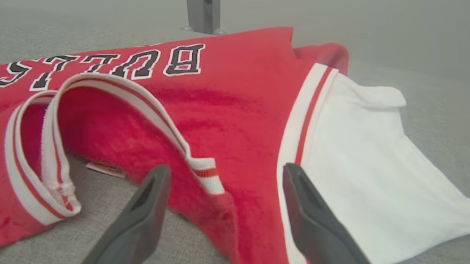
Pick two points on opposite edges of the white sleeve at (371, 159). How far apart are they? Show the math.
True size ≈ 10.3 cm
Endpoints: (324, 98), (436, 244)
Apparent size = √((436 - 324)² + (244 - 98)²) = 184 px
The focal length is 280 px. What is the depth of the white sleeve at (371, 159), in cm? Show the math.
Depth = focal length × true size / apparent size = 280 × 10.3 / 184 = 15.7 cm
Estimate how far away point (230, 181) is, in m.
0.142
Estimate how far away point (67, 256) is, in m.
0.131
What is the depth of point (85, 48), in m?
0.275
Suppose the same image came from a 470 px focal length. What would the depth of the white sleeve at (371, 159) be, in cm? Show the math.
Depth = focal length × true size / apparent size = 470 × 10.3 / 184 = 26.3 cm
